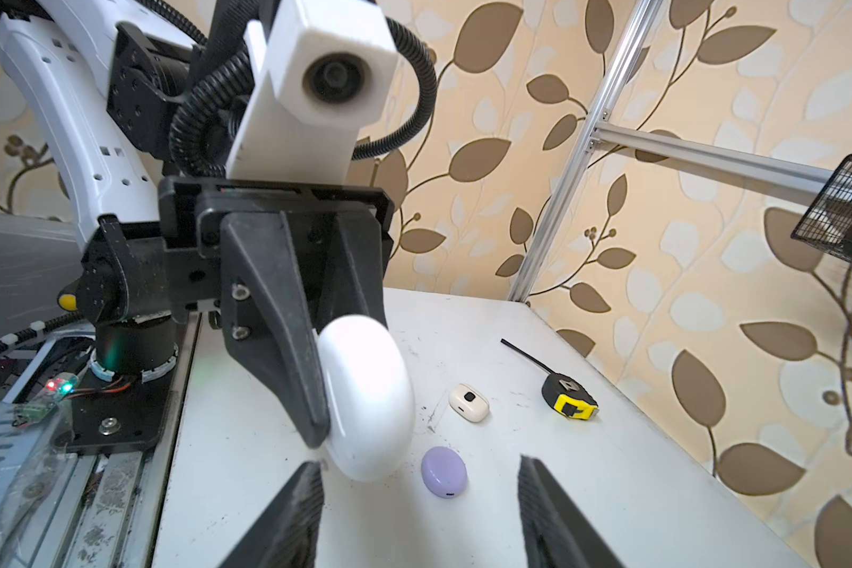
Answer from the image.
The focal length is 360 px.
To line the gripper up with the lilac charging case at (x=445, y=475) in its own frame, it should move 2.9 centimeters right and 25.1 centimeters down.
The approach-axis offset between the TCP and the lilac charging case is 18.7 centimeters.
